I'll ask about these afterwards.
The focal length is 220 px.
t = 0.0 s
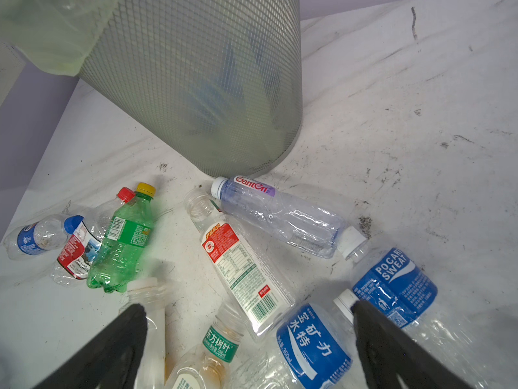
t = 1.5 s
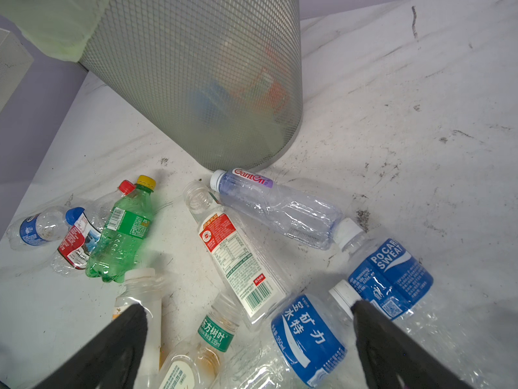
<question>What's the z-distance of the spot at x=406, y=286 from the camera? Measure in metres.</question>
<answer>0.199 metres.</answer>
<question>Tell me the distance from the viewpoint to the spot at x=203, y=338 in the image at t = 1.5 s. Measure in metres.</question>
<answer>Maybe 0.244 metres.</answer>
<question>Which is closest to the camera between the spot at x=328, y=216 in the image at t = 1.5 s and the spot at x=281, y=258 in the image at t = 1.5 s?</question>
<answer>That would be the spot at x=328, y=216 in the image at t = 1.5 s.</answer>
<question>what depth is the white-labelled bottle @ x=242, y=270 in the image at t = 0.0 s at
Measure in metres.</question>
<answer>Close to 0.243 metres.</answer>
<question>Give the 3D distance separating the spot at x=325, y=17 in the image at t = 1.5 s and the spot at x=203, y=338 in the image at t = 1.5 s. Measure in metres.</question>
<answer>I get 0.546 metres.</answer>
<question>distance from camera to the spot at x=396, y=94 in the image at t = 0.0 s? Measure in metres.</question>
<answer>0.334 metres.</answer>
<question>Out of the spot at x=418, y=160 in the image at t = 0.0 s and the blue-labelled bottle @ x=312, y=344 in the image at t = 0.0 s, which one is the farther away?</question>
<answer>The spot at x=418, y=160 in the image at t = 0.0 s, it's more distant.</answer>
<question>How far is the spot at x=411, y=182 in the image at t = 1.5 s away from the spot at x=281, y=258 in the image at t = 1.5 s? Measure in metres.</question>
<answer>~0.188 metres</answer>
